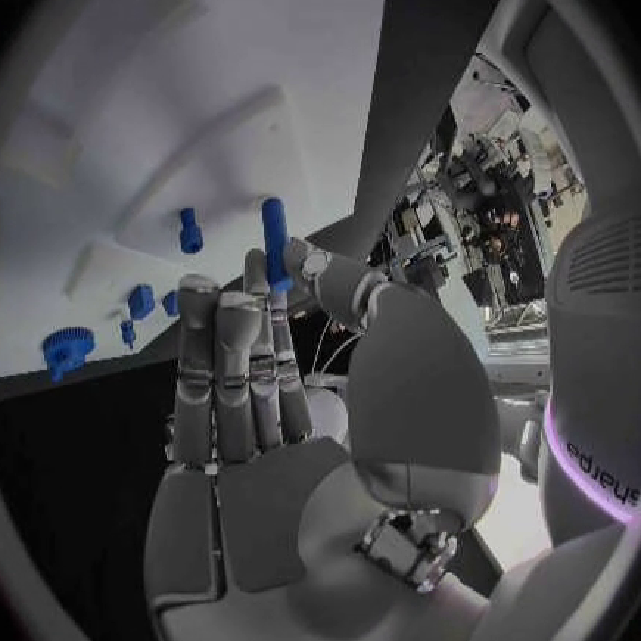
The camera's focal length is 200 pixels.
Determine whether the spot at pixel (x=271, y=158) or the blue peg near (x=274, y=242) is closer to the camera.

the spot at pixel (x=271, y=158)

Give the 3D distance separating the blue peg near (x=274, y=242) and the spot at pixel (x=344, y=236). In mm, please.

192 millimetres

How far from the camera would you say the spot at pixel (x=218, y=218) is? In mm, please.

119 millimetres

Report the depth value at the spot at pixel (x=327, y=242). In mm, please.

283 millimetres

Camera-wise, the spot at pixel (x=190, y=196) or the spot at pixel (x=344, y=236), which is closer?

the spot at pixel (x=190, y=196)

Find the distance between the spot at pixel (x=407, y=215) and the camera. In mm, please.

1121 millimetres

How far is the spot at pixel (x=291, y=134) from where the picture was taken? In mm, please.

91 millimetres

